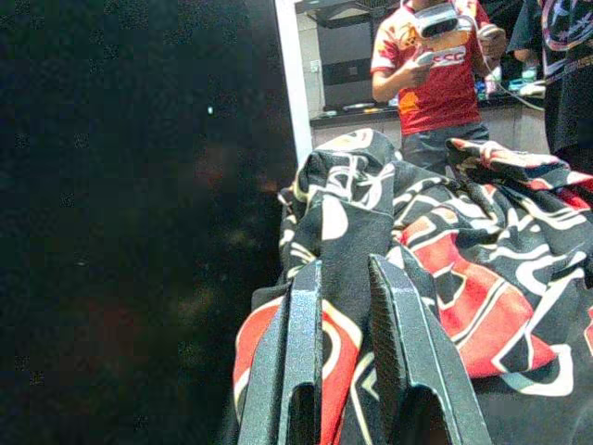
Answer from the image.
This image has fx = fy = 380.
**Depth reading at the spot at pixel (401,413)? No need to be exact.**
around 7 cm

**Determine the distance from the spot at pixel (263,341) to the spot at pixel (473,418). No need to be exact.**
around 4 cm

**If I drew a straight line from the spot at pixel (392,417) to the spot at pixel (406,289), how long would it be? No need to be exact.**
around 3 cm

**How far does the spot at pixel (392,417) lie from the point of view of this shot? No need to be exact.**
around 8 cm

